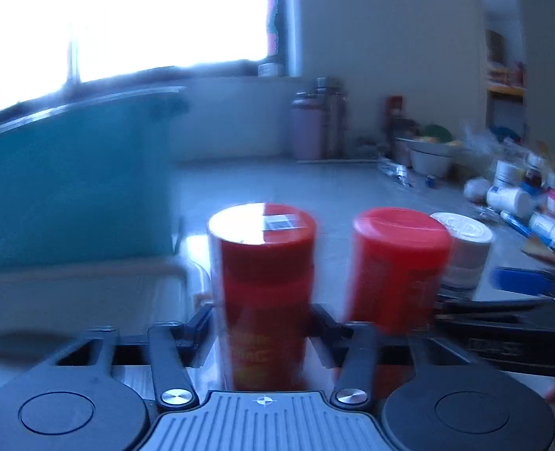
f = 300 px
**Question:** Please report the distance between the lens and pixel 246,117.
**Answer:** About 80.8 cm from the camera.

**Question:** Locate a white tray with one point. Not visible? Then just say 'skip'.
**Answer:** 71,293

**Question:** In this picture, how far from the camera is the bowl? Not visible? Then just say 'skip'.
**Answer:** I'd estimate 63.4 cm.

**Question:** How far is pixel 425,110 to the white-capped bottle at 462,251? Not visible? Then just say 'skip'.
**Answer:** About 95.5 cm apart.

